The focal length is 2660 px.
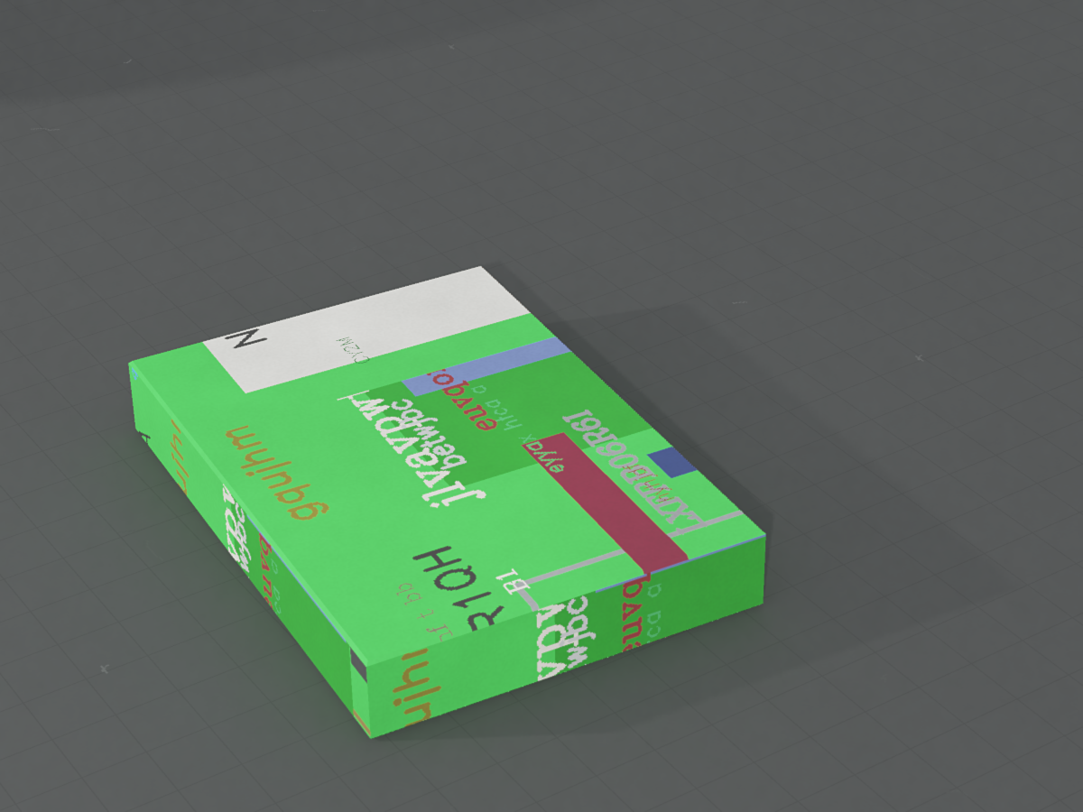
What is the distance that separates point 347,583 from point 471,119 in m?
0.267

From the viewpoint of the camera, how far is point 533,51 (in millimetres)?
848

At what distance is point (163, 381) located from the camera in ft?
2.112

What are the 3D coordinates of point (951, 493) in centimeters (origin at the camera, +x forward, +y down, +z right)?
(63.6, 2.1, 9.8)

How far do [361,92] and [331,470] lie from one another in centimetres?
24.2

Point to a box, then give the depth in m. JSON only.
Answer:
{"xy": [441, 496], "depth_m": 0.601}

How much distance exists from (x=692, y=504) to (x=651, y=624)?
1.19 inches

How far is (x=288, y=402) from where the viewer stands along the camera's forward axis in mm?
635

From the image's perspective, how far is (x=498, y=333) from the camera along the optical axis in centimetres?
66.1

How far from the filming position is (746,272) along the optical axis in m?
0.727

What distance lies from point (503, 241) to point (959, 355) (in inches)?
5.30

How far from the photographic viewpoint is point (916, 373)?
0.682 meters

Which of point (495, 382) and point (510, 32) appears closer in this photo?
point (495, 382)

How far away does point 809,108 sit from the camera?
0.811m

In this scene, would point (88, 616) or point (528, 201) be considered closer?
point (88, 616)

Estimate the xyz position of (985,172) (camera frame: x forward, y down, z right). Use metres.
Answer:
(0.775, -0.068, 0.129)

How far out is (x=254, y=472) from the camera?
61.0cm

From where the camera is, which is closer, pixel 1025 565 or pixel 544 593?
pixel 544 593
